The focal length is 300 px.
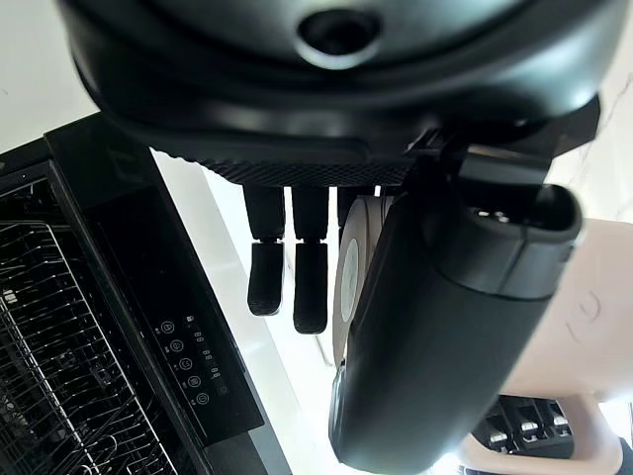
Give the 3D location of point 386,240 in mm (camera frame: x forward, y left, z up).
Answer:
(65, -12, 2)

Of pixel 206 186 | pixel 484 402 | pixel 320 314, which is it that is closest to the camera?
pixel 484 402

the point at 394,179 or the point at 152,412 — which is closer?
the point at 394,179

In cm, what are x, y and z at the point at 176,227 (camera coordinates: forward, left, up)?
(31.4, 16.2, 2.4)

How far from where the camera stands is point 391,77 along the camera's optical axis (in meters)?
0.046

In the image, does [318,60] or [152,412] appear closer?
[318,60]

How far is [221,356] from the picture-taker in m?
0.341

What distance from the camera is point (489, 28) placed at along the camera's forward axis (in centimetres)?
4.2

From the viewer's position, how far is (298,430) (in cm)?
33.9

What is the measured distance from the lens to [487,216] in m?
0.048

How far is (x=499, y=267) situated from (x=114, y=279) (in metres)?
0.379

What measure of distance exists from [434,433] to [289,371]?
28.5cm

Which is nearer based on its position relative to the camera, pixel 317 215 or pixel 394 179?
pixel 394 179

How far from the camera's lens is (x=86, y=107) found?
0.971 ft

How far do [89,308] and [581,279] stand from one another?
420mm

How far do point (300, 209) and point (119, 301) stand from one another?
29.3 cm

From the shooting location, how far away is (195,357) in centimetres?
34.0

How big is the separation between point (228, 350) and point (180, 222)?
150 mm

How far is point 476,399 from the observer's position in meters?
0.064

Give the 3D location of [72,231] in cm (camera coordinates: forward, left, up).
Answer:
(31.4, 27.2, 2.0)

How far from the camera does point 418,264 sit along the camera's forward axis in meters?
0.057

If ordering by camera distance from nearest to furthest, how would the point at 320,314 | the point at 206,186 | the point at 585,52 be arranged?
the point at 585,52, the point at 320,314, the point at 206,186

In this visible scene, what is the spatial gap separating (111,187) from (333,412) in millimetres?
333
